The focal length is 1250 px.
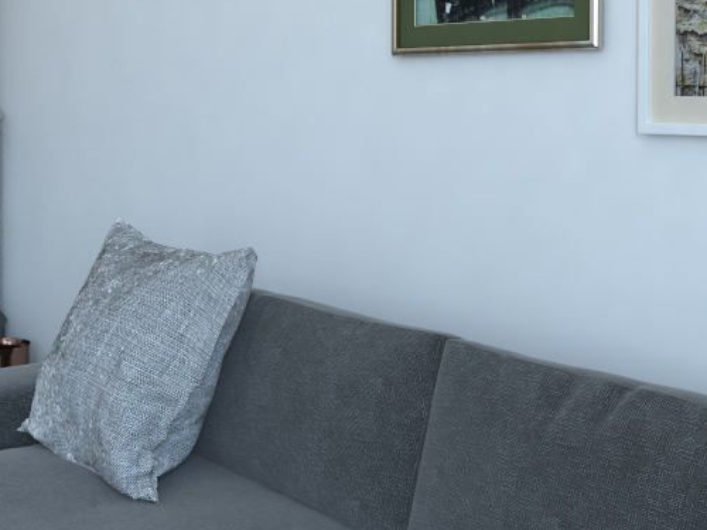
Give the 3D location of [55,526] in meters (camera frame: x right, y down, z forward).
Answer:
(-0.52, 0.45, 2.21)

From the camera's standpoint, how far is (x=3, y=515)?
89.0 inches

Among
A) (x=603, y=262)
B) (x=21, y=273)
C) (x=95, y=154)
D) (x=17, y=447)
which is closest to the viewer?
(x=603, y=262)

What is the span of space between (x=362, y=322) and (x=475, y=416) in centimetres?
36

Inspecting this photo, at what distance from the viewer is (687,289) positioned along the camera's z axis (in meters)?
2.22

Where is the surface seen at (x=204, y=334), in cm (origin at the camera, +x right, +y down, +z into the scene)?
(-29, 13, 243)

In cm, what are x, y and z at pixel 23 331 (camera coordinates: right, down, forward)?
(-115, 23, 431)

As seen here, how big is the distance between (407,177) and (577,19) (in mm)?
574

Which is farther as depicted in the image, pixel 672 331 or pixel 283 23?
pixel 283 23

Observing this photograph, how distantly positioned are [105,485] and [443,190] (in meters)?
0.91

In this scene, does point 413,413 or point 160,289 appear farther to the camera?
point 160,289

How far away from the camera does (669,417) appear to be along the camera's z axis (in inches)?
72.0

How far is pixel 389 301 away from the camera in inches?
111

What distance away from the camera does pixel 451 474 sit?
2103 mm

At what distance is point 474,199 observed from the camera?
259 centimetres

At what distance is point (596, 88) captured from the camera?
2.32 m

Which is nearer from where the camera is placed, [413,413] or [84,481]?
[413,413]

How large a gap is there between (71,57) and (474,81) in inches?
70.6

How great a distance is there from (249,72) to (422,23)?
2.14 ft

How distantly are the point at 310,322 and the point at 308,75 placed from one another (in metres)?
0.77

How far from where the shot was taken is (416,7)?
2659mm

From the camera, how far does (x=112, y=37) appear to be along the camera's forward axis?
3.68m

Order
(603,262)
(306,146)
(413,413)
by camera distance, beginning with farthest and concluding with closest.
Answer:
(306,146) > (603,262) > (413,413)
